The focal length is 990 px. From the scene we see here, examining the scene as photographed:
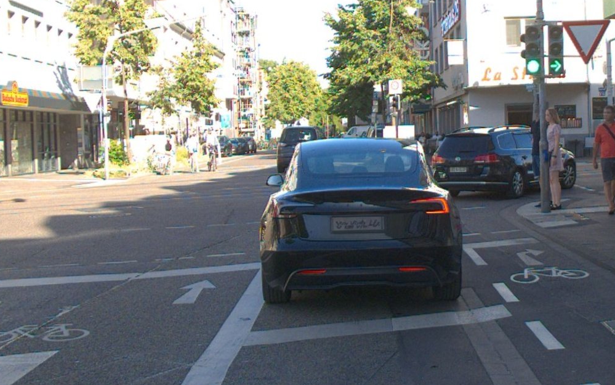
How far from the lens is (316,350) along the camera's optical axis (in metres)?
7.28

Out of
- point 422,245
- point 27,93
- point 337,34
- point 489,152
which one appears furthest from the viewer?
point 337,34

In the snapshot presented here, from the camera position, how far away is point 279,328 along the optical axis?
319 inches

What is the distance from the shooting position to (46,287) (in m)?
10.7

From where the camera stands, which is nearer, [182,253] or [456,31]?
[182,253]

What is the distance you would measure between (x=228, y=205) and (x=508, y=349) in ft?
46.9

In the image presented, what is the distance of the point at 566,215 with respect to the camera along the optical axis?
1574 centimetres

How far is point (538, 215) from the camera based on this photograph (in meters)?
16.1

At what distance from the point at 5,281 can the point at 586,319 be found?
6.41 metres

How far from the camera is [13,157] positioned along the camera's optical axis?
140 feet

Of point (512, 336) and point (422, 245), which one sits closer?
point (512, 336)

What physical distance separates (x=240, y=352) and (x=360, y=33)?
42664 mm

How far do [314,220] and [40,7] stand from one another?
4112 cm

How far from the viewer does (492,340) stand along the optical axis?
24.3 ft

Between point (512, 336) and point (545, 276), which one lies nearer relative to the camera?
point (512, 336)

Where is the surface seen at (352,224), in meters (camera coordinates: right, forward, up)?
(0.37, 8.12, -0.25)

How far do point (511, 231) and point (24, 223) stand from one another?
921cm

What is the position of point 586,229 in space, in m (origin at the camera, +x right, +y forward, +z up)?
(3.90, 13.67, -0.50)

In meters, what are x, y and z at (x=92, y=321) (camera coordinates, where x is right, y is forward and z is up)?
(-1.82, 8.75, -1.04)

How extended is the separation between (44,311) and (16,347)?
156 centimetres

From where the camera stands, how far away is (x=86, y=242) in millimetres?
15049

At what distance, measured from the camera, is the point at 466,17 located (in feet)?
150

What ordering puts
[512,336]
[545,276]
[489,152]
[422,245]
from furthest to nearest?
[489,152]
[545,276]
[422,245]
[512,336]
